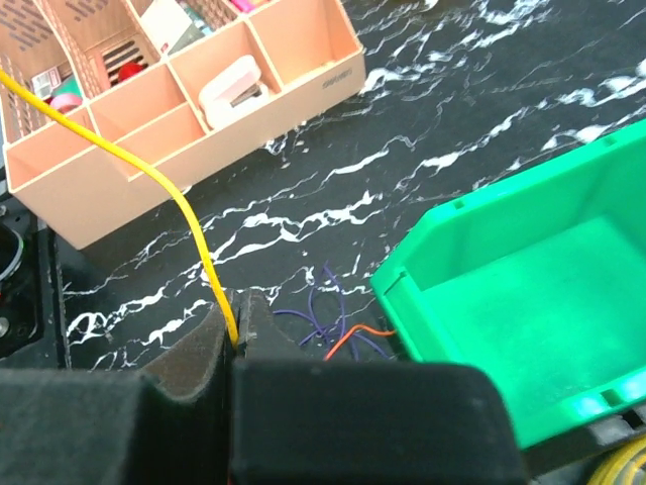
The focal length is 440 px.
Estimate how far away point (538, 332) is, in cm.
26.8
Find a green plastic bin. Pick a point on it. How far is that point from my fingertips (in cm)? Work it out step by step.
Where the fingertips would meet: at (241, 299), depth ~ 14.9 cm
Green plastic bin: at (532, 283), depth ~ 28.4 cm
Ahead = object depth - fingertip depth = 28.4 - 14.9 = 13.5 cm
Right of the fingertips ~ 18.3 cm
Down from the fingertips ~ 0.6 cm
Straight-line distance = sqrt(ahead**2 + right**2 + down**2) = sqrt(13.5**2 + 18.3**2 + 0.6**2) = 22.7 cm
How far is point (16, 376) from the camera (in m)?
0.033
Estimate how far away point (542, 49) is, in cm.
39.6
